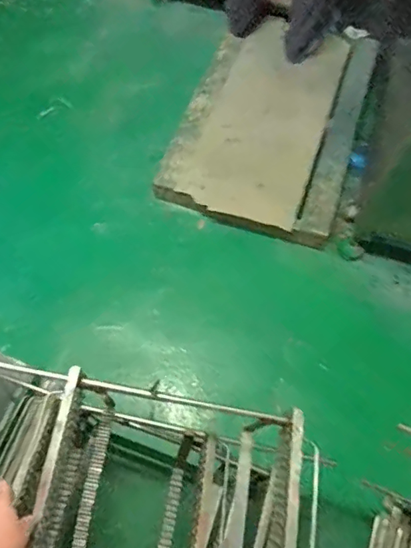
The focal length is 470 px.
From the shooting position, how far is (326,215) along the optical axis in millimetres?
1668

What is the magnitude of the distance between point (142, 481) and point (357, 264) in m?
1.039

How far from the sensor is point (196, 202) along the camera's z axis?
5.598 feet

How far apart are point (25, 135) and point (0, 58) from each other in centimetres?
39.5

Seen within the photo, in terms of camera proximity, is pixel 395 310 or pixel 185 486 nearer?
pixel 185 486

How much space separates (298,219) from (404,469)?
2.830 feet

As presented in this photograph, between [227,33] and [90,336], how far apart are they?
1438 millimetres

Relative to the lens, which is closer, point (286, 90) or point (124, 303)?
point (124, 303)

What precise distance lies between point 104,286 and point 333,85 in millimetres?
1258

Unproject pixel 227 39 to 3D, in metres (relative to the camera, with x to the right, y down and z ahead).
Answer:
(0.098, -1.032, 2.038)

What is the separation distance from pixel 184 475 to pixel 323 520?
67.7 centimetres

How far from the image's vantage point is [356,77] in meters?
1.951

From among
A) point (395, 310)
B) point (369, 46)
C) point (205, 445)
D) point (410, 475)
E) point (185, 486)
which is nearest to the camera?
point (205, 445)

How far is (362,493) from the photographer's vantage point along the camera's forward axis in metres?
1.581

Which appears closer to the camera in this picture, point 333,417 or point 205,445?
point 205,445

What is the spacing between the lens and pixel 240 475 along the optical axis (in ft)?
3.510

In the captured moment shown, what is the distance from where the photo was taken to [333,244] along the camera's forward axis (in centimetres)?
176.4

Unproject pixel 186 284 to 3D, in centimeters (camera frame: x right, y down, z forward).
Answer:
(-7.2, 3.9, 178.9)

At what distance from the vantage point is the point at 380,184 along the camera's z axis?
1.647 meters

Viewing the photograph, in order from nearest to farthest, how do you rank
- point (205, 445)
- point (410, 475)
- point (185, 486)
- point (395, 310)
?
point (205, 445) → point (185, 486) → point (410, 475) → point (395, 310)

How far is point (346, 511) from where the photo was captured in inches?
62.31

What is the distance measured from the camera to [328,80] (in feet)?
6.516

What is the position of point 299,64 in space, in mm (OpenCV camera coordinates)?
(405, -903, 2013)
